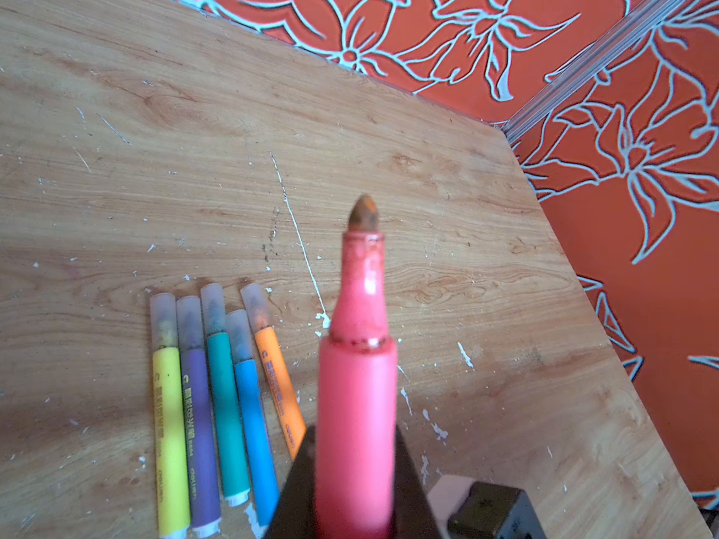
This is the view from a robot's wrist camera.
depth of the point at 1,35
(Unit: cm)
24.2 cm from the camera.
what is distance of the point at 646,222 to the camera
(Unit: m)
Approximately 0.623 m.
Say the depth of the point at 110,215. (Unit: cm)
About 23.7 cm from the camera.
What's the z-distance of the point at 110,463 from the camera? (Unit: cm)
The camera is 18.9 cm from the point at 110,463.
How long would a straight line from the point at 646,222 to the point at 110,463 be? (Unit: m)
Approximately 0.805 m.
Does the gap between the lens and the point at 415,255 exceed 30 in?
Nope.
